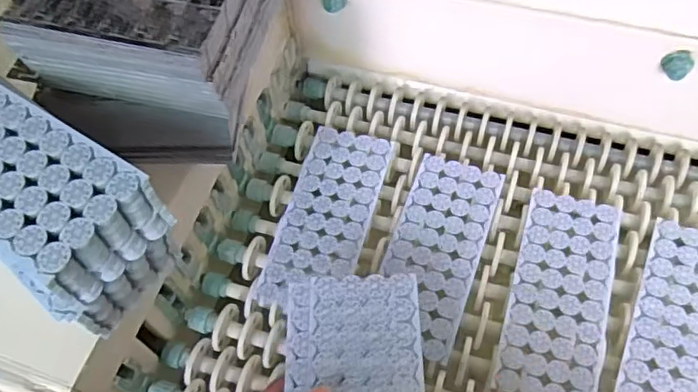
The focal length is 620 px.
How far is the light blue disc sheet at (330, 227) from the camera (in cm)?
60.0
